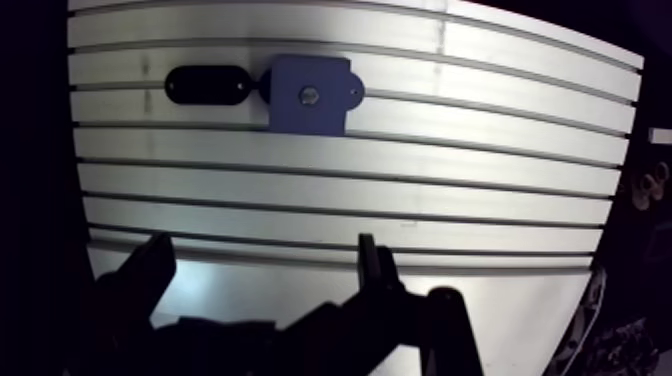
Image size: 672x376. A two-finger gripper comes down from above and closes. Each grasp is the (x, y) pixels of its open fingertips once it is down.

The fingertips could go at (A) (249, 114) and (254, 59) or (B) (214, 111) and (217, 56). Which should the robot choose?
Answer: B

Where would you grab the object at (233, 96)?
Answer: [[205, 112], [207, 55]]

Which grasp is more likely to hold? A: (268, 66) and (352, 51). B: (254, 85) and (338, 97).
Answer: A

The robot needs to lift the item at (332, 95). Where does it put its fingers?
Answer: [[267, 89], [355, 95]]

